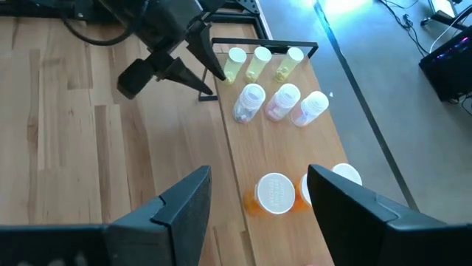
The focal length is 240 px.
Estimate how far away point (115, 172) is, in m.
0.423
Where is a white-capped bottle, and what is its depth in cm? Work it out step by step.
Pixel: (308, 109)
Endpoints: (294, 122), (325, 95)
Size in pixels = √((325 − 294)² + (122 − 95)²) = 41 px
Physical size ≈ 6.4 cm
Distance from the camera = focal length × physical size / size in pixels = 240 × 6.4 / 41 = 37.5 cm
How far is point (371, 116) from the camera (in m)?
1.919
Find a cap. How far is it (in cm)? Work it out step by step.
Pixel: (276, 189)
Endpoints: (275, 173), (275, 213)
Size in pixels = 213 − 173 = 40 px
Physical size ≈ 4.4 cm
Distance from the camera = focal length × physical size / size in pixels = 240 × 4.4 / 40 = 26.4 cm
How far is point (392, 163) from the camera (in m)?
1.779
